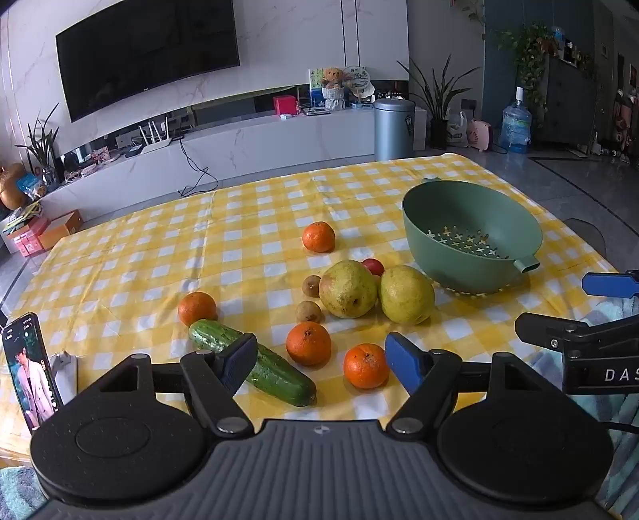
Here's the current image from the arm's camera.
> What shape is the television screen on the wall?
It is a flat rectangle.
> Tell me how far it is between the spot at [449, 299] and the lone orange located at [318, 236]. Report lengths in cm. Round it. Reply in plain English.
The straight-line distance between the spot at [449, 299] and the lone orange located at [318, 236] is 19 cm.
> Give me the depth of the lone orange located at [318, 236]. Report lengths in cm. Round it. Reply in plain English.
Seen from the camera, the lone orange located at [318, 236] lies at a depth of 41 cm.
> I want to know how far the spot at [331, 406] is from the camera. Report lengths in cm. Round it. Reply in plain English.
The camera sees the spot at [331, 406] at a depth of 25 cm.
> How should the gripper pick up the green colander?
Grip it gently by its rim or a side handle and keep it level.
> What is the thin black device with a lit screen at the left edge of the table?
Phone
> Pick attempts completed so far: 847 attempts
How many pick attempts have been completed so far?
So far, 847 pick attempts have been completed.
> Between the spot at [111, 211] and the spot at [279, 220], which is further from where the shot was taken? Reply in plain English.
Seen from the camera, of the spot at [279, 220] and the spot at [111, 211] the further one is the spot at [111, 211].
